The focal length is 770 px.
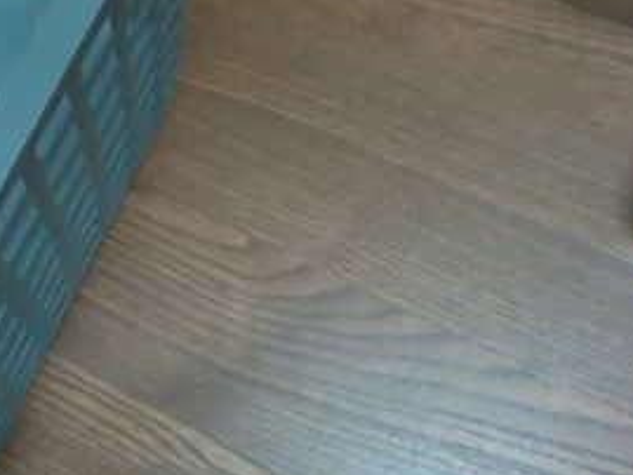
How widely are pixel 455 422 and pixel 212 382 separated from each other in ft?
0.467

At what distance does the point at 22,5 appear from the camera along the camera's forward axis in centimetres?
49.2

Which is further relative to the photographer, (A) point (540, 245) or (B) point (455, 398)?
(A) point (540, 245)

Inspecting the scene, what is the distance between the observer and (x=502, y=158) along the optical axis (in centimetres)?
52.4

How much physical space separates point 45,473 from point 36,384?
0.053 metres

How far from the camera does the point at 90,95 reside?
11.39 inches

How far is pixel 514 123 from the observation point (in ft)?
1.753

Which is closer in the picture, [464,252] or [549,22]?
[464,252]

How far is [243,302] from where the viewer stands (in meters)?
0.471

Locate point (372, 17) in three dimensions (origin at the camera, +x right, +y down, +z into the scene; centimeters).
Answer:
(3.7, -15.4, 55.3)

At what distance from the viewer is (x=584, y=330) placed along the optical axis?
49.0 cm

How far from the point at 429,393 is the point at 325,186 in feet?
0.471

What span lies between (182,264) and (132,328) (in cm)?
5.1

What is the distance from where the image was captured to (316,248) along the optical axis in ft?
1.604

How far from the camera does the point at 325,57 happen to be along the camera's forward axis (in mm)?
537

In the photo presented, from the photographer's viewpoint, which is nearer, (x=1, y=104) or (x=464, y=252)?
(x=1, y=104)

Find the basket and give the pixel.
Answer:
(41, 158)

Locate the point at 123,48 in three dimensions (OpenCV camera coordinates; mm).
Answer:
(-80, -78, 309)
